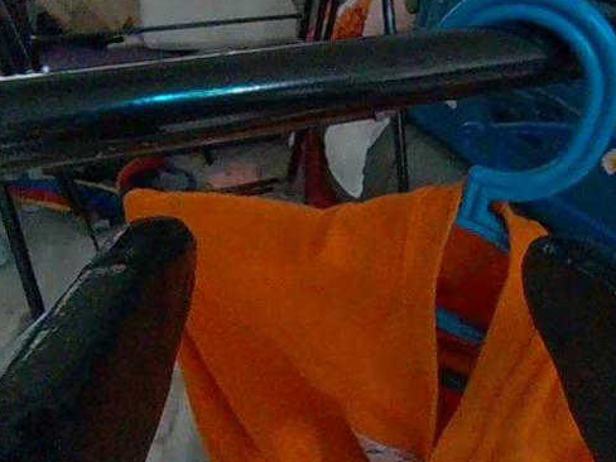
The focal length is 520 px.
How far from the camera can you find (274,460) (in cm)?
17.4

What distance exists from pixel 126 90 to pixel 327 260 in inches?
3.08

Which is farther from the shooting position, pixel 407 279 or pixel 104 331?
pixel 407 279

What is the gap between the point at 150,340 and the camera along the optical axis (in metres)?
0.077

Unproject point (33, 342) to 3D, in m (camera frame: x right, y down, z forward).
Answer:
(-0.033, 0.014, 0.064)

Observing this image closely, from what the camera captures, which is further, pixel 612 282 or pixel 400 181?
pixel 400 181

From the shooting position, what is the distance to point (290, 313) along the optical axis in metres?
0.170

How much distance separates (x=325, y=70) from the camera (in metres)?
0.117

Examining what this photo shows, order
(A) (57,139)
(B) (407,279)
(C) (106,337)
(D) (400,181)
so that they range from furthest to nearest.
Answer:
(D) (400,181) → (B) (407,279) → (A) (57,139) → (C) (106,337)

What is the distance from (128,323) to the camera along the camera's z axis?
0.068m

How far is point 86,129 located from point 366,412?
4.80 inches

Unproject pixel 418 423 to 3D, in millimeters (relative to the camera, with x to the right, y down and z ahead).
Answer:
(35, 60, 160)

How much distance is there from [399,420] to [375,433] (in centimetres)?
1.1

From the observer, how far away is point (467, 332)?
0.156m

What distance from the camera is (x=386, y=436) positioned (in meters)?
0.168

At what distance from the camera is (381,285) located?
155 millimetres

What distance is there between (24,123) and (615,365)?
0.373 feet

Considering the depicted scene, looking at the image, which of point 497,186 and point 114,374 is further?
point 497,186

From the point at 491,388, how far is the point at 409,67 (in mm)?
88

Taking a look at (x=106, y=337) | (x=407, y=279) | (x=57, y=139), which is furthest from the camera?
(x=407, y=279)

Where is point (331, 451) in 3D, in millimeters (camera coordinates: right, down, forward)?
(8, 75, 174)

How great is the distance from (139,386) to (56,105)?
0.209 feet

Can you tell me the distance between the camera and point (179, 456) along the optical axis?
2.729 feet
